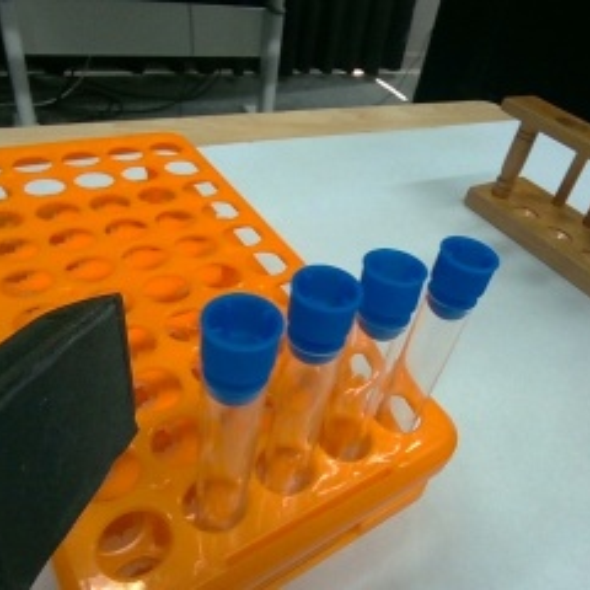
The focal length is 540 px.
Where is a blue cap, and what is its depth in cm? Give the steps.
Location: (242, 320)
Edges: (242, 293), (242, 404)
Size in the image = 404 - 293 = 111 px
Actual size ≈ 2.3 cm
Distance from the camera = focal length * actual size / size in the image = 540 * 2.3 / 111 = 11.2 cm
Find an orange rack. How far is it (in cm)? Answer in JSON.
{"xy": [89, 217], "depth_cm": 23.6}
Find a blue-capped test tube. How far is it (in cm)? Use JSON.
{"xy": [465, 264], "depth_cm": 14.0}
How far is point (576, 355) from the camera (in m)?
0.304
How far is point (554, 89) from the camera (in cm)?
121.7
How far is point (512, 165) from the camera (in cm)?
39.0
